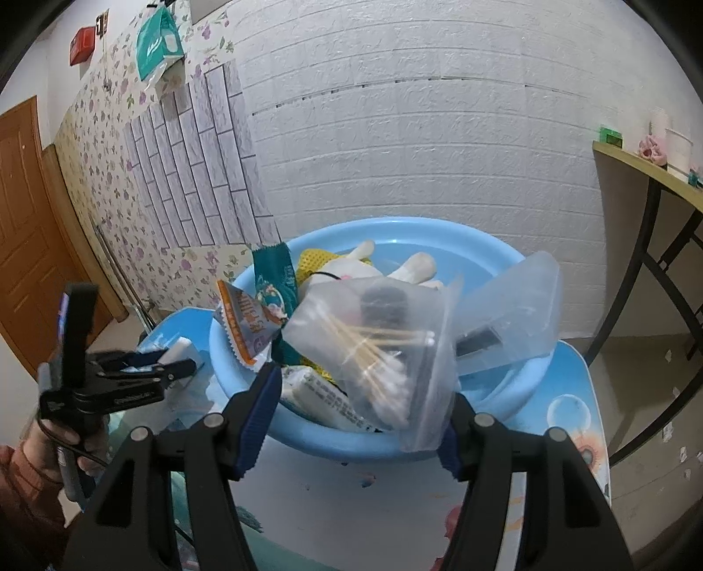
the blue basin seen at <497, 395> depth estimate: 10.4 cm
lens-to-pixel <436, 77> distance: 41.3 cm
the blue basin seen at <497, 395> to pixel <507, 229> straight line: 62.2 cm
direct distance pixel <268, 152>–pixel <308, 76>: 23.1 cm
